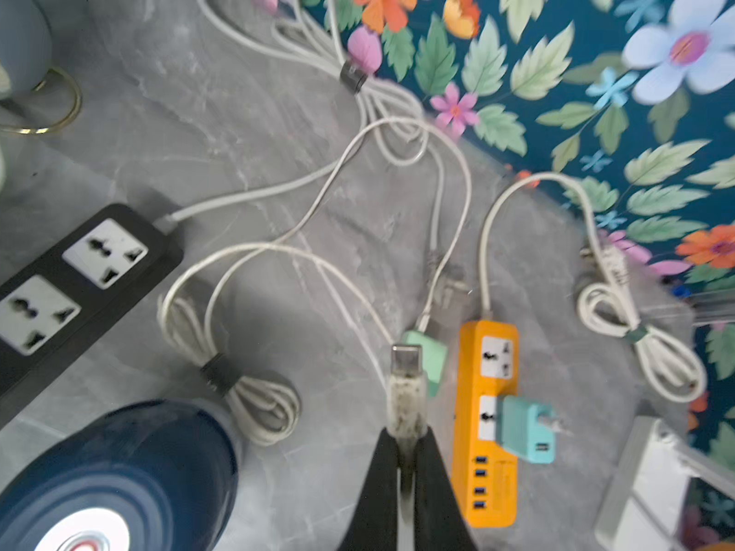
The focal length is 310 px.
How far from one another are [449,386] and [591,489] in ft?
0.65

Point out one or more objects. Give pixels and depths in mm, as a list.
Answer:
- orange power strip (500, 487): 261 mm
- teal adapter (526, 429): 241 mm
- white USB plug (405, 376): 80 mm

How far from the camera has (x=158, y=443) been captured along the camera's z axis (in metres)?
0.16

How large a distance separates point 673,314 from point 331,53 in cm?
56.4

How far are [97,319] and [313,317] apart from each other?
14.5cm

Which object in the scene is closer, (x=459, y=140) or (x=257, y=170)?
(x=257, y=170)

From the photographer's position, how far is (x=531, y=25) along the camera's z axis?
0.25 meters

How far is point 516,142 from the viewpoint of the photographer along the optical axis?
13.30 inches

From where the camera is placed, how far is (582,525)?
11.99 inches

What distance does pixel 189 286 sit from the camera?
265 mm

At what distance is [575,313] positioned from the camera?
14.19 inches

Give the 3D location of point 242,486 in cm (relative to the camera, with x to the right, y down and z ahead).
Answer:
(-9.2, 14.7, 24.5)

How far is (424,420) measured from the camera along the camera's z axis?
8.3 centimetres

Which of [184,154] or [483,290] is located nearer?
[184,154]

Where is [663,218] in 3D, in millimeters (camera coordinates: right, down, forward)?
(351, -63, 331)

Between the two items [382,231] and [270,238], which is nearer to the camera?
[270,238]

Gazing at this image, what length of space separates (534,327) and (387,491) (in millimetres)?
330

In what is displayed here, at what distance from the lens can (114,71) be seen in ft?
0.94
